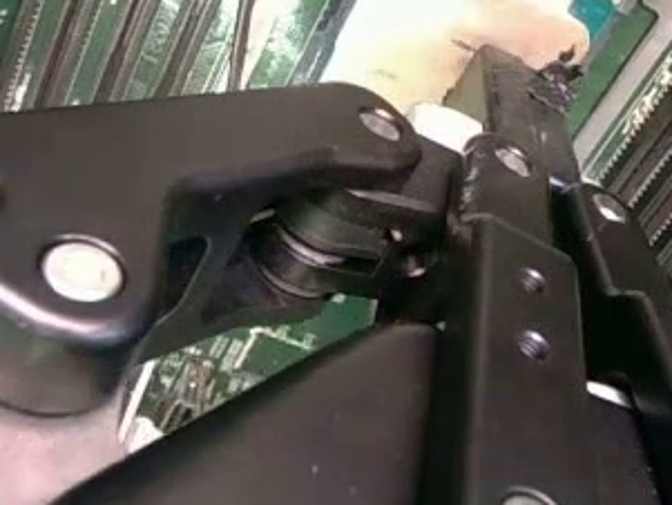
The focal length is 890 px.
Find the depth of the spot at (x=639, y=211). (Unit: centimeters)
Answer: 19.0 centimeters
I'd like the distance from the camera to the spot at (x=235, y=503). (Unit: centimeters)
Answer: 6.4 centimeters
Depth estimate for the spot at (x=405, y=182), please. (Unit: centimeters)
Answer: 11.1 centimeters
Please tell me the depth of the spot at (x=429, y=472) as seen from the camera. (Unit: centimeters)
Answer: 7.0 centimeters
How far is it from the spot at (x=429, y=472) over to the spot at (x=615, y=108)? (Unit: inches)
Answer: 5.0 inches
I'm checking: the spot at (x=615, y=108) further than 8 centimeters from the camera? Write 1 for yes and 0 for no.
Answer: 1
